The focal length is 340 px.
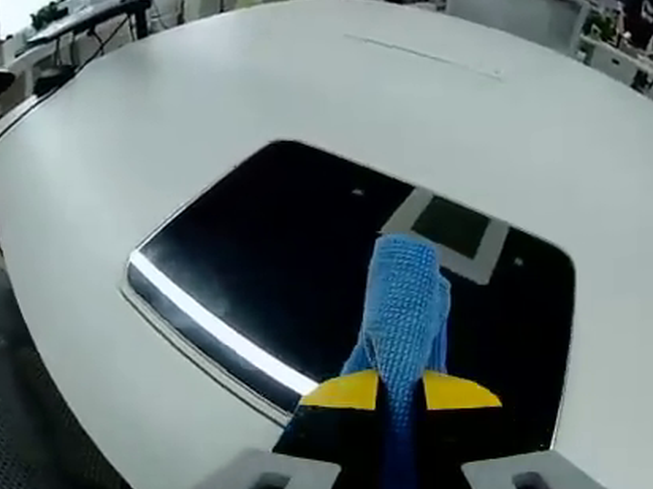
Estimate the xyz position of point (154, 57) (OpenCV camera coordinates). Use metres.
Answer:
(-0.312, -0.308, 0.456)

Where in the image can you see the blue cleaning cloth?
[403, 306]

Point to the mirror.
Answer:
[330, 272]

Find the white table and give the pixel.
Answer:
(381,108)

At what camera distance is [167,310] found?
0.150 meters

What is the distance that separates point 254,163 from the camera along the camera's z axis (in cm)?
22.9

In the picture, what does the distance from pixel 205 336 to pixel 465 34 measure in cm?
84.6

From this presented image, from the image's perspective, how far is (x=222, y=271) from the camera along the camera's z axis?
16.7 cm

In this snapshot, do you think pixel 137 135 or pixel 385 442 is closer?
pixel 385 442

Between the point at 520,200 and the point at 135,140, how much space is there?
334 mm

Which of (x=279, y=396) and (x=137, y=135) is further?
(x=137, y=135)

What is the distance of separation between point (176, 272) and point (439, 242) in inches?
5.70

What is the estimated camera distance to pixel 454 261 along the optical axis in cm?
17.0

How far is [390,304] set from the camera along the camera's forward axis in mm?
113

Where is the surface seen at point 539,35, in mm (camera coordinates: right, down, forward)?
(755, -774, 862)

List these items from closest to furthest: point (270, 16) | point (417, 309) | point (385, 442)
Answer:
point (385, 442)
point (417, 309)
point (270, 16)

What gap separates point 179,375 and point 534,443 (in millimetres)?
155

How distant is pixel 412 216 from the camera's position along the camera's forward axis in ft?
0.638

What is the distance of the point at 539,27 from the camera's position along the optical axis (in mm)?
844

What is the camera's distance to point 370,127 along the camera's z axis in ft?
0.903
